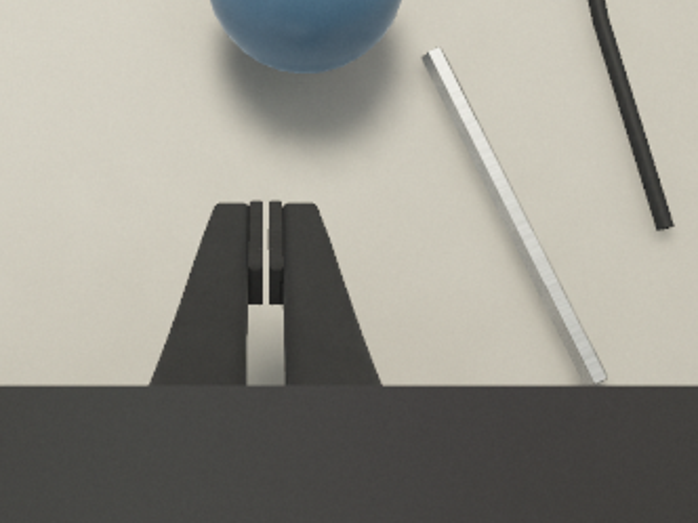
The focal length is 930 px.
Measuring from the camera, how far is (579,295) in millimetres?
197

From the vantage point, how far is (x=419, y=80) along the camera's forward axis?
20.0 cm

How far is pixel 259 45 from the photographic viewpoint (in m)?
0.173

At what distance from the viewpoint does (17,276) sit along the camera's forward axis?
18.5cm

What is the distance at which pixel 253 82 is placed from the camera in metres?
0.196

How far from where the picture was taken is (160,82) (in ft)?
0.637

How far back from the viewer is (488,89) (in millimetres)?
202
